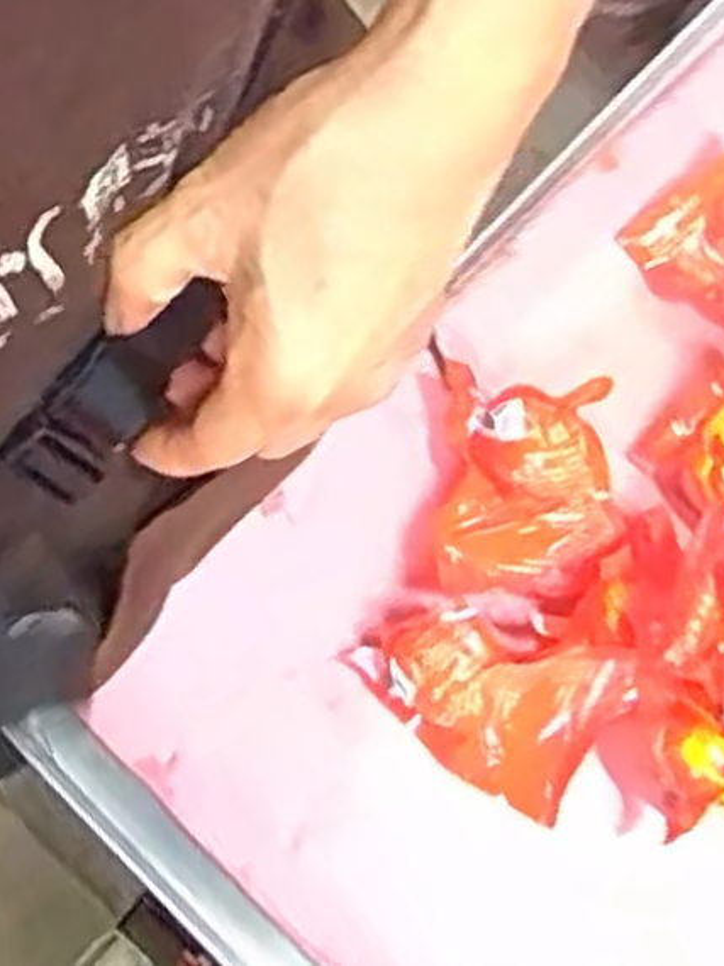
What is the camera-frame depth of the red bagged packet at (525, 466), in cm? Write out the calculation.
Edge pixels: (460, 362), (460, 594)
Real size across the view ≈ 11.2 cm
Apparent size = 594 - 362 = 232 px
Focal length ≈ 1250 px
Distance = focal length * real size / apparent size = 1250 * 11.2 / 232 = 60.3 cm
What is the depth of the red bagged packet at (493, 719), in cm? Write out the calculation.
Edge pixels: (384, 622), (586, 753)
Real size across the view ≈ 11.2 cm
Apparent size = sqrt((586 - 384)^2 + (753 - 622)^2) = 241 px
Distance = focal length * real size / apparent size = 1250 * 11.2 / 241 = 58.1 cm
